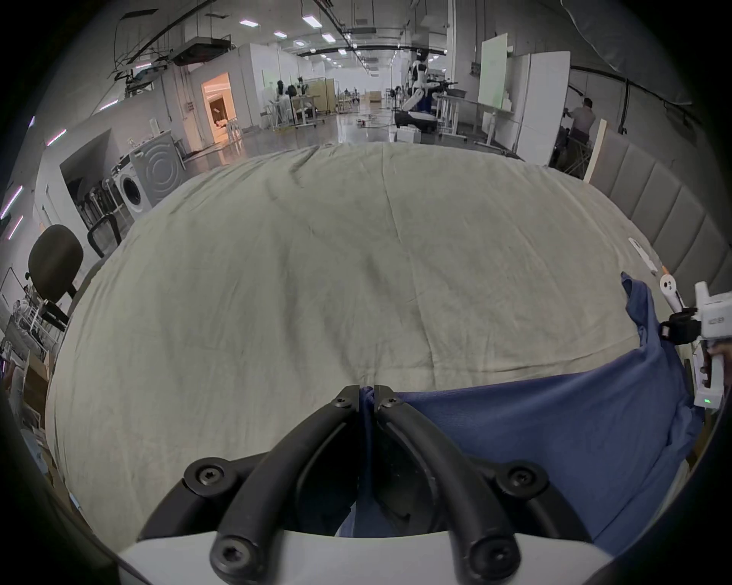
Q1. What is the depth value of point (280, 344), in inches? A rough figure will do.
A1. 7 in

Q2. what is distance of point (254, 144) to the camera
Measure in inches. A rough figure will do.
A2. 133 in

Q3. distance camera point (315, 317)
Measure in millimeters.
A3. 205 mm

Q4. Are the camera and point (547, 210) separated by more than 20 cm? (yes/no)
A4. yes

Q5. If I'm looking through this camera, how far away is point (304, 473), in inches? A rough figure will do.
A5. 2 in

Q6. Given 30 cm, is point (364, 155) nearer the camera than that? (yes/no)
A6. no

